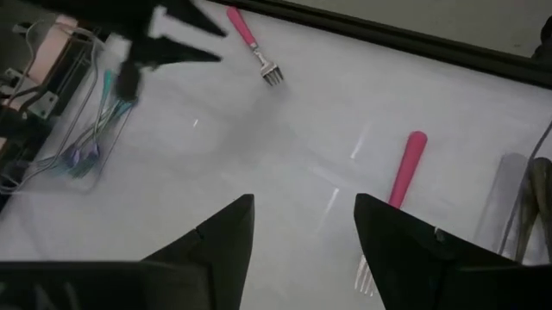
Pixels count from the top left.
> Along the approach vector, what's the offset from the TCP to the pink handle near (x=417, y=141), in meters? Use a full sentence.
The axial distance from the jaws to the pink handle near (x=417, y=141) is 0.212 meters.
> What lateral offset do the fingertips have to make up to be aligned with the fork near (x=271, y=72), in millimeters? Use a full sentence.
The lateral offset of the fork near (x=271, y=72) from the gripper fingertips is 20 millimeters to the left.
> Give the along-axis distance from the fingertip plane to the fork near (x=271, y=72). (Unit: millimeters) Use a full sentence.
In the pointing direction, the distance still to close between the jaws and the fork near (x=271, y=72) is 334 millimeters.
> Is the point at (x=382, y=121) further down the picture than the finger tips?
No.
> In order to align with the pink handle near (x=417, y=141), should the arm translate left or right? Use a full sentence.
Horizontally, the pink handle near (x=417, y=141) is offset from the gripper to the right.
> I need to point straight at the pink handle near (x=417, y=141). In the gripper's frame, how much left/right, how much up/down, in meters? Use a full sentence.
The gripper should go 0.152 meters to the right and 0.041 meters down.
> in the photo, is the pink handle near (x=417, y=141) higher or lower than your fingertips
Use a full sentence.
In the photo, the pink handle near (x=417, y=141) appears higher than the fingertips.
